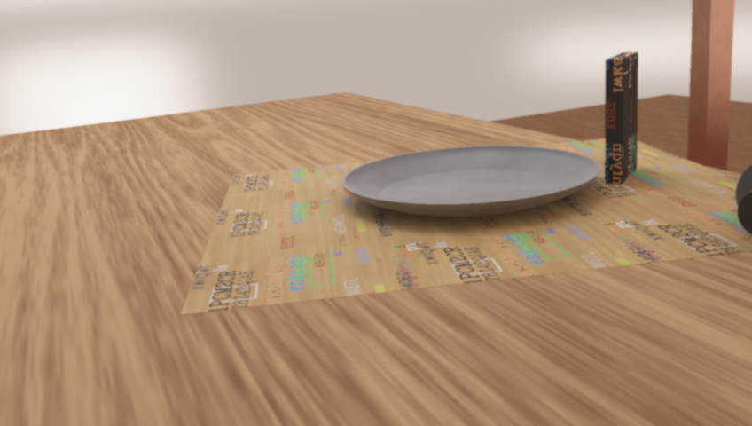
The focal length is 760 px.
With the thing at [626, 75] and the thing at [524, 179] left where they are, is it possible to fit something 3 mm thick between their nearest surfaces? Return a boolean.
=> True
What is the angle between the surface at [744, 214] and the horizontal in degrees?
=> 90
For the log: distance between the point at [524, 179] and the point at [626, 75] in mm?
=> 123
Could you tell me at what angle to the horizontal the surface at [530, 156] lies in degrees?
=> 34
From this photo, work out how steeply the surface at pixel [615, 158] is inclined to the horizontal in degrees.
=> 90
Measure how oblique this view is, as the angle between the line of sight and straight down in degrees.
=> 75
